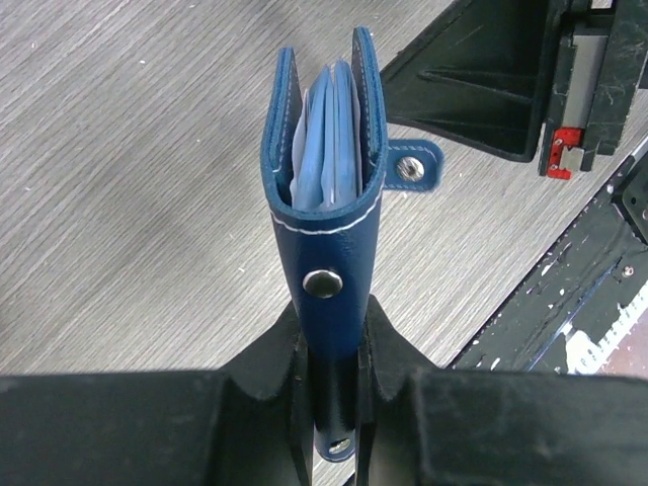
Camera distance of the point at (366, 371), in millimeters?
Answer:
around 79 mm
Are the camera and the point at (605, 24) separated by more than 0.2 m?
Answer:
no
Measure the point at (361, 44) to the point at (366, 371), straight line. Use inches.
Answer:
around 3.0 in
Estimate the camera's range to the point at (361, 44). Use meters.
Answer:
around 0.104 m
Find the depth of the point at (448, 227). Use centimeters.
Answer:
around 33.3 cm
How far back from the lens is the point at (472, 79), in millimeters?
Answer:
around 160 mm
